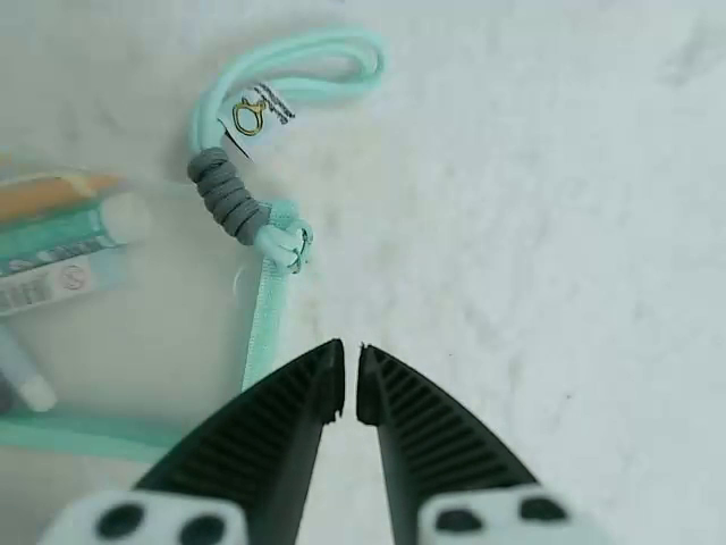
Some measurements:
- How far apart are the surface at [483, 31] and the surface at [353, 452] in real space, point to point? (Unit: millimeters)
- 195 mm
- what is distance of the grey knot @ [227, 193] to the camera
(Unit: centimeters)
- 19 cm
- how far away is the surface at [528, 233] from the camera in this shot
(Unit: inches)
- 9 in
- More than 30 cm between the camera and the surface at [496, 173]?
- no
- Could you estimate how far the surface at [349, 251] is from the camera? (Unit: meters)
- 0.23 m
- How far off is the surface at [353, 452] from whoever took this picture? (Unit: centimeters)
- 24 cm
